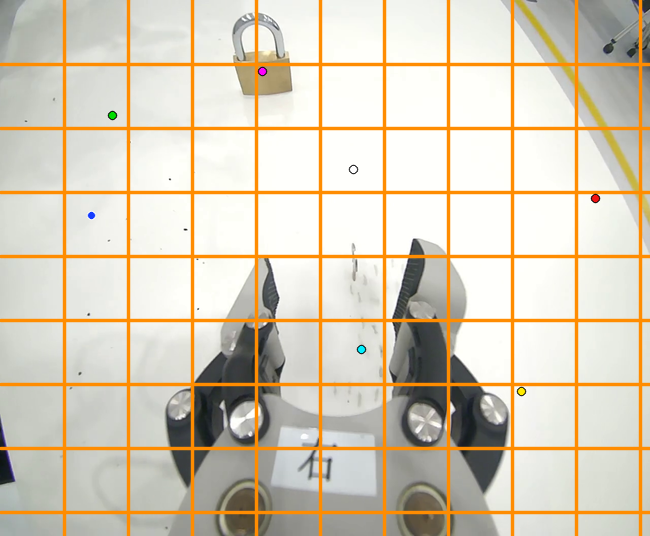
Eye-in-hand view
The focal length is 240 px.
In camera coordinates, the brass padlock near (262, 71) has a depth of 19.6 cm.
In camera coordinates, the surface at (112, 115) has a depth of 20.3 cm.
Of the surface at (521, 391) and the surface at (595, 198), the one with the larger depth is the surface at (595, 198).
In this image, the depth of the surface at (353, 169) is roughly 20.6 cm.
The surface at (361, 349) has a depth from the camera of 16.9 cm.
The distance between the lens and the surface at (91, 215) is 18.1 cm.
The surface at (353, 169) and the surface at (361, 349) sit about 14.3 cm from each other.
